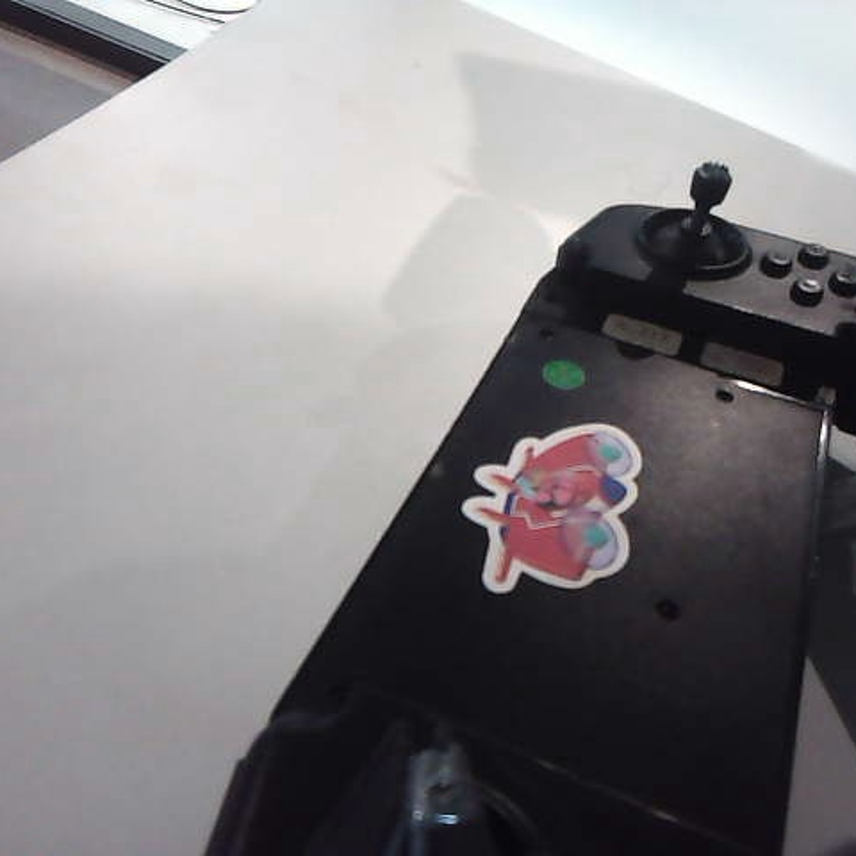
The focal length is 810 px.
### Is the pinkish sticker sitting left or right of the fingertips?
right

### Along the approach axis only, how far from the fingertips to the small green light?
roughly 115 millimeters

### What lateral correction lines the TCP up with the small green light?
right: 24 millimeters

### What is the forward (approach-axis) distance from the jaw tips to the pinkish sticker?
roughly 78 millimeters

